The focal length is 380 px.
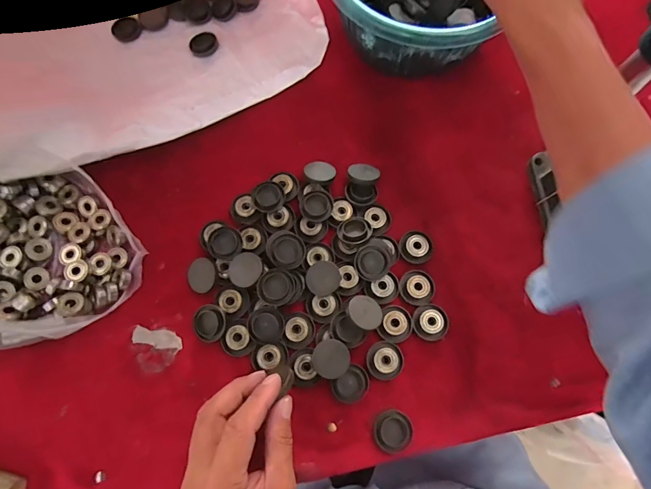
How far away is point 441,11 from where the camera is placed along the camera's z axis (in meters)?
0.437

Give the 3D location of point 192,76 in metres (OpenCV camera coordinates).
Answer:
(-0.147, -0.185, 0.421)

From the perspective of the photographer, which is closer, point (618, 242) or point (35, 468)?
point (618, 242)

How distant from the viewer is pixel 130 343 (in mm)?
354

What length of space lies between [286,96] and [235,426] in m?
0.326

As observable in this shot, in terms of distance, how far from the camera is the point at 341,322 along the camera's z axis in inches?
13.49

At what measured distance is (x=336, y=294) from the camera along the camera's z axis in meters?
0.363

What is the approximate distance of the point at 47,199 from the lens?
37.6cm

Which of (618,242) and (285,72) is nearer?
(618,242)

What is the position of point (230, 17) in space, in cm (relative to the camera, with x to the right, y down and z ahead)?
(-11.3, -27.0, 45.6)

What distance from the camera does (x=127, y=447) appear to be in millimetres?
336

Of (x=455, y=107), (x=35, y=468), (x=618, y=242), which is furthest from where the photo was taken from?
(x=455, y=107)

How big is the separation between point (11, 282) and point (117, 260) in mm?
92

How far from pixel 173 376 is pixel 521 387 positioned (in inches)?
12.42

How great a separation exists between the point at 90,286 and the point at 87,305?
18mm

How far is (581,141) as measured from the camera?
23.7 centimetres

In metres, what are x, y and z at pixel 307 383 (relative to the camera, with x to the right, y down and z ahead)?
(-0.016, 0.125, 0.344)

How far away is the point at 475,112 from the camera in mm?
424

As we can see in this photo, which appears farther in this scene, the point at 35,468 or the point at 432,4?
the point at 432,4

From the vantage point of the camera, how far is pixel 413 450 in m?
0.327

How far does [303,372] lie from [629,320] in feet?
0.785

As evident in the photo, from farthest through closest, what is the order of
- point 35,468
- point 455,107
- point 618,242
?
point 455,107, point 35,468, point 618,242

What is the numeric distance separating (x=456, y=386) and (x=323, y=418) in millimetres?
124
